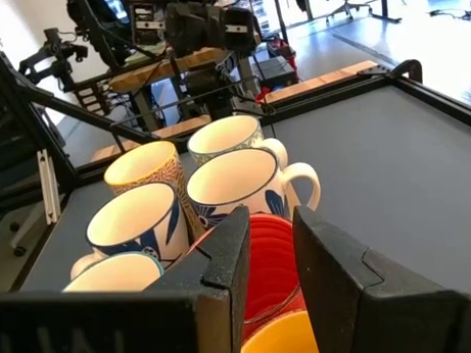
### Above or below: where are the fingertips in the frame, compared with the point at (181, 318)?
above

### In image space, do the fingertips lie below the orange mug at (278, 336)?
no

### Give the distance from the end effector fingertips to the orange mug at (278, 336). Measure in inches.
about 3.8 in

